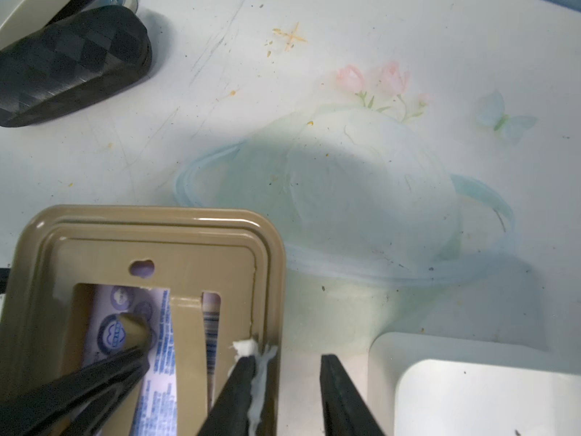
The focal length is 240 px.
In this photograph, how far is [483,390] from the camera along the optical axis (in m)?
0.174

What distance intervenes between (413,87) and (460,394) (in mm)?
232

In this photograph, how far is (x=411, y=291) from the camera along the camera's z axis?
192 mm

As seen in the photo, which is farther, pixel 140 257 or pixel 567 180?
pixel 567 180

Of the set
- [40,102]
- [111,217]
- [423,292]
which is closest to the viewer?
[111,217]

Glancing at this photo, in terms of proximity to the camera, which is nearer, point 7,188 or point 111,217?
point 111,217

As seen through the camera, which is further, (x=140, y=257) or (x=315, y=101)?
(x=315, y=101)

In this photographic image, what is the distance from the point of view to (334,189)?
0.212 m

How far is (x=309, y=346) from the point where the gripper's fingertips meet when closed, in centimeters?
10.3

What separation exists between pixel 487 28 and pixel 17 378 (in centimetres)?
40.2

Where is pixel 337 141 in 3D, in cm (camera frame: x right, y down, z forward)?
(4.2, -6.3, 22.1)

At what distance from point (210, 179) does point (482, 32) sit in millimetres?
278

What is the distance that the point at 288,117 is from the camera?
228 millimetres

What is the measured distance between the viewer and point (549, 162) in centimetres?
20.7

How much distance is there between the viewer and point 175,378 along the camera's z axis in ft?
0.379

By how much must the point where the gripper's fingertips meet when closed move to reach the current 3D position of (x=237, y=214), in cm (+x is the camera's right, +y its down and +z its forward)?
(-2.4, -5.5, 2.8)

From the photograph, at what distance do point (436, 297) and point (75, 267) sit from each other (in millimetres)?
234

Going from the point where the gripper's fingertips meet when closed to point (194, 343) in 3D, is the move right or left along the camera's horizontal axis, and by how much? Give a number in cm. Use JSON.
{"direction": "left", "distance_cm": 4.4}

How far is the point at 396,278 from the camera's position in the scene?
0.639 feet

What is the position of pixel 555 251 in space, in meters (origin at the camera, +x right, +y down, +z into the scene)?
(0.201, 0.024, 0.193)

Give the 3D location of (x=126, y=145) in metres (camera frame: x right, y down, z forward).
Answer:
(-0.159, -0.064, 0.232)

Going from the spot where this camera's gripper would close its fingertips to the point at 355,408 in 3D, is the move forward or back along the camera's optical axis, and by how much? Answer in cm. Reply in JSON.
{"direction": "back", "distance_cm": 2.7}

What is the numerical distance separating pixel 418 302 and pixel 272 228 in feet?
0.457

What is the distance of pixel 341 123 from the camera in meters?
0.224

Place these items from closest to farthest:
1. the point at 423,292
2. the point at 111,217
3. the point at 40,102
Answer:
1. the point at 111,217
2. the point at 423,292
3. the point at 40,102

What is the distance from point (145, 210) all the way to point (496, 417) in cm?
25.9

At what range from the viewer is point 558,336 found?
181 mm
